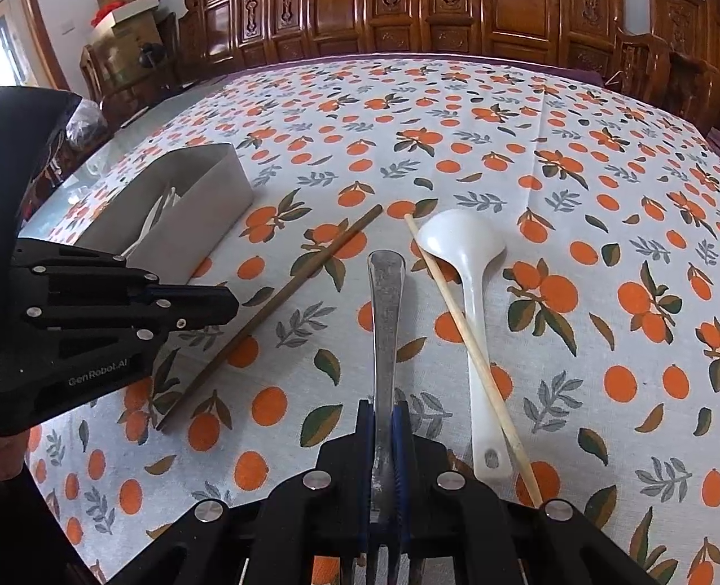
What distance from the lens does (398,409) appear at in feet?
0.337

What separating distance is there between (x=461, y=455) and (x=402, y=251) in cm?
12.9

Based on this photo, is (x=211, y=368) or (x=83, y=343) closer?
(x=83, y=343)

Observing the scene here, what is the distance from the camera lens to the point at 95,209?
0.413 metres

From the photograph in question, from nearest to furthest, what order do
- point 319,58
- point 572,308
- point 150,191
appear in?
point 572,308, point 150,191, point 319,58

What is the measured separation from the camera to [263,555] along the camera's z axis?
0.165ft

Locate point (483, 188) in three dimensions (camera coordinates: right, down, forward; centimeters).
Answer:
(9.4, -8.3, 25.1)

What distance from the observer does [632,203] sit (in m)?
0.221

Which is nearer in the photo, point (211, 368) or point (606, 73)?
point (211, 368)

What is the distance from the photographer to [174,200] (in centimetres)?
30.4

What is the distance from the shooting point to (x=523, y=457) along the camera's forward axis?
0.124m

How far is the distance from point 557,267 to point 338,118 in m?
0.312

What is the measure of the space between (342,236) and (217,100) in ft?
1.996

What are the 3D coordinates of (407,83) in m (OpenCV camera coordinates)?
(0.064, -0.313, 0.448)

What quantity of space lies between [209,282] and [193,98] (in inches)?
29.62

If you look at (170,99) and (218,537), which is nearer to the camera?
(218,537)

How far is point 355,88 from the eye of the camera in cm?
46.3

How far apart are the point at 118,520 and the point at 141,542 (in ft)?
0.078

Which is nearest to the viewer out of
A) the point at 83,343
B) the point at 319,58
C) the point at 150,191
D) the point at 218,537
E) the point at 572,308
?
the point at 218,537

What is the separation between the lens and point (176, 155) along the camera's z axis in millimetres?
297

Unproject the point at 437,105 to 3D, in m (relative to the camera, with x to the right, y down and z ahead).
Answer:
(0.089, -0.230, 0.373)

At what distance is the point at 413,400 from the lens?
6.14 inches

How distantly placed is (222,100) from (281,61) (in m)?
0.983
